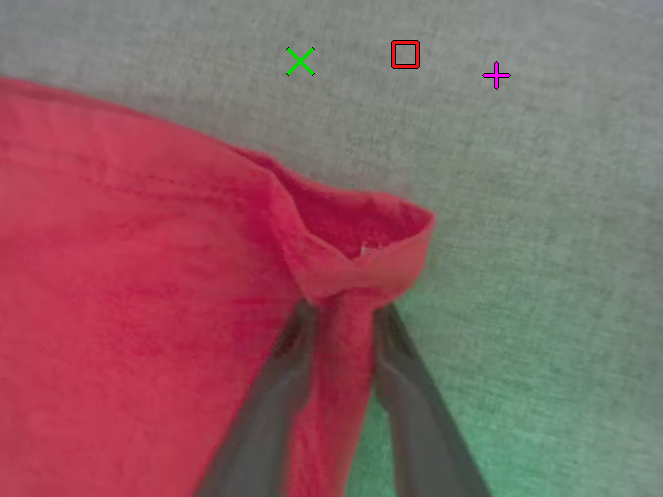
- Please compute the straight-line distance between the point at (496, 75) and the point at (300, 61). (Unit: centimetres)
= 6.3
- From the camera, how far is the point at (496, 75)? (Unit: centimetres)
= 10.6
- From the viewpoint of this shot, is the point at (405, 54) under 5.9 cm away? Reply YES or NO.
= NO
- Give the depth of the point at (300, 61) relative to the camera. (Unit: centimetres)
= 11.3
